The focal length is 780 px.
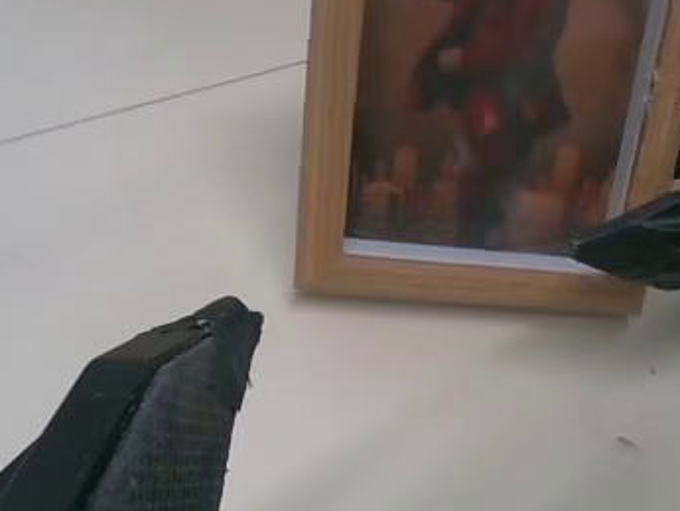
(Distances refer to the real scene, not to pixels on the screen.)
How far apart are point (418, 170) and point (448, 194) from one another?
12 millimetres

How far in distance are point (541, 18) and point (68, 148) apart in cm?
16.5

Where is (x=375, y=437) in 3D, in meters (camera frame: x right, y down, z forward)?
(0.010, 0.049, 0.209)

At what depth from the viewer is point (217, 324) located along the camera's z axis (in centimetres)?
9.3

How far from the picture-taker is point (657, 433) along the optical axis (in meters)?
0.215

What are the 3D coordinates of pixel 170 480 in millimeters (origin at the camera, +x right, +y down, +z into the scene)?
(-17, 22, 80)

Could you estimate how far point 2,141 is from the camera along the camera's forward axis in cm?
28.5

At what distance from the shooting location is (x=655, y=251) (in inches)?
8.05

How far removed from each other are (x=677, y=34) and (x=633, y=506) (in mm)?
136

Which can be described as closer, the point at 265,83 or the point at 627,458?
the point at 627,458

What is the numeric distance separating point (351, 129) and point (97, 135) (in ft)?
0.344

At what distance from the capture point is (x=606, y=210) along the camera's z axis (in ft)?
0.781

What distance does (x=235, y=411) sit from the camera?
0.340 feet

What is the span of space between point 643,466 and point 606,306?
57 mm

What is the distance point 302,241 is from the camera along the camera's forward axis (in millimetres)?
241

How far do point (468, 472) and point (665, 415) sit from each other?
0.065 m

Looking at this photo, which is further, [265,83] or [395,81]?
[265,83]

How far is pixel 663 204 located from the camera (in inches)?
8.04

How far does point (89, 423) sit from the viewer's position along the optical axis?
0.073m

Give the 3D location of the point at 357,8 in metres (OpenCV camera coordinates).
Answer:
(0.005, -0.069, 0.220)
